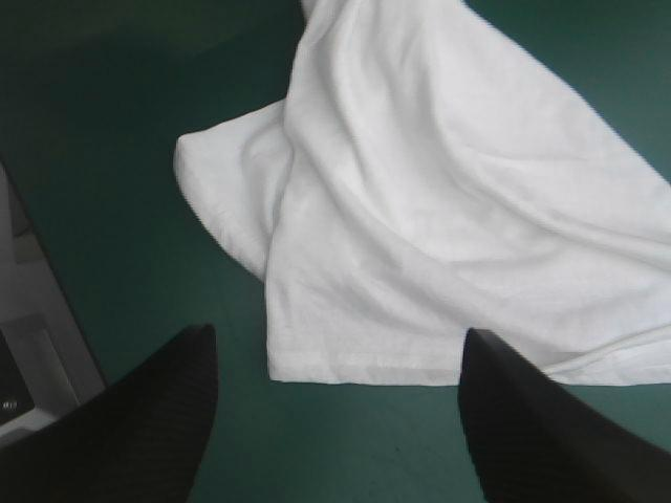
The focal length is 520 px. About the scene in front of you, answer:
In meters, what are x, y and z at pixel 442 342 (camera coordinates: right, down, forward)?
(0.070, 0.075, 0.338)

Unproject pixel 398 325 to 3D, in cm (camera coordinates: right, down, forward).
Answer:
(4.2, 6.5, 33.9)

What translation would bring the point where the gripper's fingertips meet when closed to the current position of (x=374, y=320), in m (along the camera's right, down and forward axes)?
(0.025, 0.029, 0.218)

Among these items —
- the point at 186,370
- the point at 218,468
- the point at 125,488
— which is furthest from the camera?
the point at 218,468

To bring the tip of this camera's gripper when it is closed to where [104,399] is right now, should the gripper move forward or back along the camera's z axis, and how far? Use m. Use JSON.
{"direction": "back", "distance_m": 0.037}

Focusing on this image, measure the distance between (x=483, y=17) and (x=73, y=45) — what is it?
29.6cm

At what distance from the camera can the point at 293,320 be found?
1.083ft

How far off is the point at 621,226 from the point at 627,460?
329mm

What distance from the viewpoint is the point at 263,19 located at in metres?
0.378

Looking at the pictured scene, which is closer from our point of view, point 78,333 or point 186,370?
point 186,370

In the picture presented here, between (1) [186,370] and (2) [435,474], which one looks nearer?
(1) [186,370]

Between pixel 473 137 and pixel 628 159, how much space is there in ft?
0.361

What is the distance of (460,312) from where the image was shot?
0.335 meters

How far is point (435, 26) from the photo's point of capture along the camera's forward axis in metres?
0.341

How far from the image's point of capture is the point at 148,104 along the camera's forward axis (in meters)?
0.364

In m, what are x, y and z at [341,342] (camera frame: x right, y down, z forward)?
(0.004, 0.075, 0.336)

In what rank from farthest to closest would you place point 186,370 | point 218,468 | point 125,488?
point 218,468 > point 186,370 > point 125,488

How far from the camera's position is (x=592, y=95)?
0.379 m

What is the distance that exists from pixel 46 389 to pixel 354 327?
21.8cm

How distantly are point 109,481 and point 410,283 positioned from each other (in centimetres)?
28.1

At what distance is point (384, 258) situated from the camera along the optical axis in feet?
1.114

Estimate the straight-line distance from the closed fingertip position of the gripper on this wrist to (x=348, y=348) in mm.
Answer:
219

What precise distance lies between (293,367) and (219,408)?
0.053 m

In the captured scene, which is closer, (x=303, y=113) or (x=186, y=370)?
(x=186, y=370)

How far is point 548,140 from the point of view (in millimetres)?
366

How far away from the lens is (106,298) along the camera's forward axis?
0.341 metres

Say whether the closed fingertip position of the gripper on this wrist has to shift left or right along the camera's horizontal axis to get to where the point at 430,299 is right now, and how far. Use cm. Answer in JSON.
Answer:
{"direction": "right", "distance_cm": 6.1}
